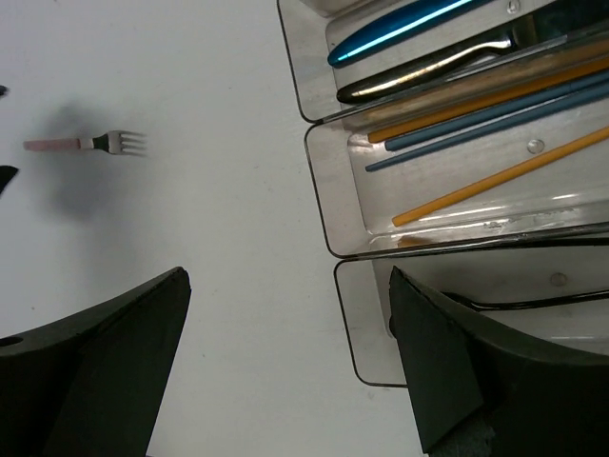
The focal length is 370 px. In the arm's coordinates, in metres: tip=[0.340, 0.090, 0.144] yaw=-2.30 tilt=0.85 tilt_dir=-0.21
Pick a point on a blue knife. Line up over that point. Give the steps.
Blue knife: at (420, 16)
Where the gripper would land: (388, 230)
Gap right in the picture ≈ 0.017 m
Gap up in the picture ≈ 0.134 m
Picture right, in the arm's axes = (cos(yaw), sin(yaw)) = (cos(-2.30), sin(-2.30)) = (-0.666, -0.746)
Picture up, in the arm's axes = (-sin(yaw), cos(yaw)) = (0.746, -0.666)
Move = gap right × picture right + gap up × picture up = 0.017 × (-0.666, -0.746) + 0.134 × (0.746, -0.666) = (0.089, -0.102) m
New position = tip + move = (0.340, 0.090) + (0.089, -0.102) = (0.429, -0.012) m
Distance to move = √(0.089² + (-0.102)²) = 0.135 m
Lined up before moving (within 0.02 m)? 0.135 ≥ 0.02, so no
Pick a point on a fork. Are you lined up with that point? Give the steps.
Fork: at (117, 142)
Where the gripper would land: (388, 230)
Gap right in the picture ≈ -0.284 m
Gap up in the picture ≈ 0.068 m
Picture right, in the arm's axes = (cos(yaw), sin(yaw)) = (cos(-2.30), sin(-2.30)) = (-0.666, -0.746)
Picture up, in the arm's axes = (-sin(yaw), cos(yaw)) = (0.746, -0.666)
Move = gap right × picture right + gap up × picture up = -0.284 × (-0.666, -0.746) + 0.068 × (0.746, -0.666) = (0.240, 0.167) m
New position = tip + move = (0.340, 0.090) + (0.240, 0.167) = (0.580, 0.257) m
Distance to move = √(0.240² + 0.167²) = 0.292 m
Lined up (within 0.02 m)? 0.292 ≥ 0.02, so no
